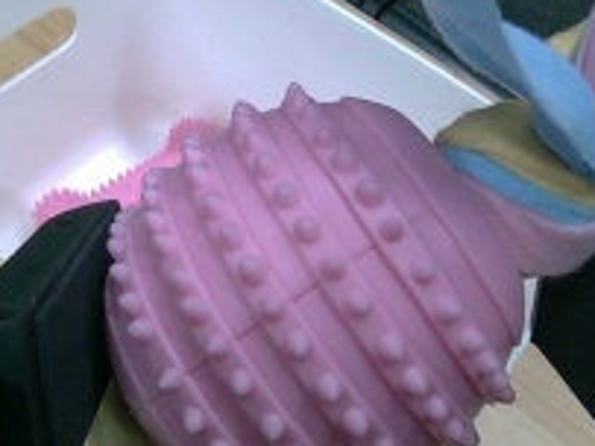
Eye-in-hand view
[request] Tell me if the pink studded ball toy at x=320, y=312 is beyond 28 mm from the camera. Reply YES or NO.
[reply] YES
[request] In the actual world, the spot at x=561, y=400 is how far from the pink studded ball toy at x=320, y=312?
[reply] 321 mm
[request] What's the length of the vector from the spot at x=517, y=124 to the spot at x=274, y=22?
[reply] 243 mm
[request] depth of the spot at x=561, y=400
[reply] 344 mm
